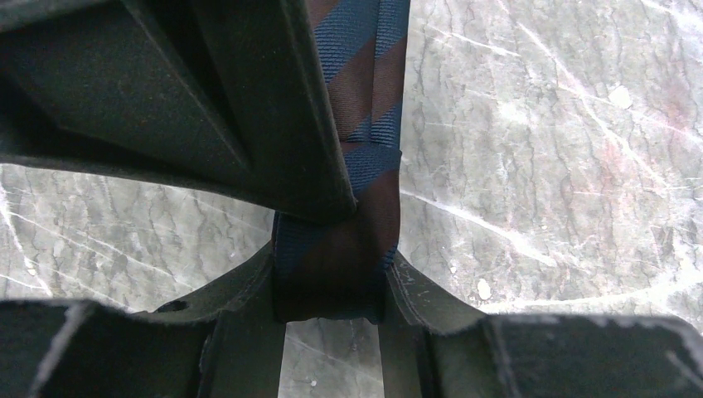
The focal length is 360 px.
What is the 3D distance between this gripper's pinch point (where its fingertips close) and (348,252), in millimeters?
37

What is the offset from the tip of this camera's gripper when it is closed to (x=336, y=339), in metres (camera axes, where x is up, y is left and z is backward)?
(-0.041, 0.000, -0.002)

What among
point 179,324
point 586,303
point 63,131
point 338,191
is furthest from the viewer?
point 586,303

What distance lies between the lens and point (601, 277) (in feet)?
0.50

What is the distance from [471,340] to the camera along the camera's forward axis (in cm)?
4.2

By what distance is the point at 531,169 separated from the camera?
0.16 meters

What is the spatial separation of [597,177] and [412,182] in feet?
0.27

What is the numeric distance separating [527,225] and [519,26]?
0.299ft

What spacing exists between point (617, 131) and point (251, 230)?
0.17 metres

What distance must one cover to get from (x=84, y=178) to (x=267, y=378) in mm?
125

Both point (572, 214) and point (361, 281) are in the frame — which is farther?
point (572, 214)

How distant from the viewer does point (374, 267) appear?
113 millimetres

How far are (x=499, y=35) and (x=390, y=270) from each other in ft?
0.41

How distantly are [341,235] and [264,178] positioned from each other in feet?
0.12

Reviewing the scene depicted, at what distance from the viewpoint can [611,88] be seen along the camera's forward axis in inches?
6.30

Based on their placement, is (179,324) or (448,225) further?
(448,225)

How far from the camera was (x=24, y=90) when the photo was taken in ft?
0.21

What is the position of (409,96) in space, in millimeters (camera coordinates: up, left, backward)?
(47, -26, -159)

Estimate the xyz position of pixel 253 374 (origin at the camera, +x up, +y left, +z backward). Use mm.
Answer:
(-41, 23, -83)

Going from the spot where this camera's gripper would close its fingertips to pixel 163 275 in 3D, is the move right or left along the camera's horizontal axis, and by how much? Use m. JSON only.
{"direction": "left", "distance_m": 0.074}

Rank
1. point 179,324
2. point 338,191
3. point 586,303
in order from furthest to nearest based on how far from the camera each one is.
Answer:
point 586,303
point 338,191
point 179,324

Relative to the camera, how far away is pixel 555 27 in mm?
162

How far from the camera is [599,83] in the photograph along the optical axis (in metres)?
0.16

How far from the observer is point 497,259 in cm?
15.4

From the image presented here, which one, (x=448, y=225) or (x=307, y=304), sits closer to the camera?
(x=307, y=304)

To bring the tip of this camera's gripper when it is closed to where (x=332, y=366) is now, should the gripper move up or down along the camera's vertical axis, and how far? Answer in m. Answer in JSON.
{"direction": "down", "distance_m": 0.052}

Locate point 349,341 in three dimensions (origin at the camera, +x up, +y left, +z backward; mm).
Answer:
(-59, 0, -151)
